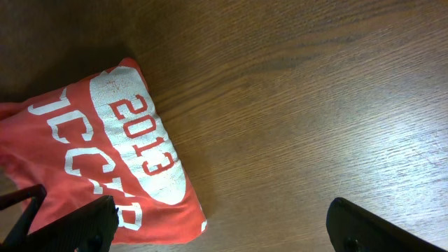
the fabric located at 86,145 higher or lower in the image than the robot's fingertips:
Higher.
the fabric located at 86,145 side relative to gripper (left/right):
Left.
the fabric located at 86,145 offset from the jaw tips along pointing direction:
11 cm.
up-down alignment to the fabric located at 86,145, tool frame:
3 cm down.
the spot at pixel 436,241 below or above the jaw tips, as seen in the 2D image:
Below.
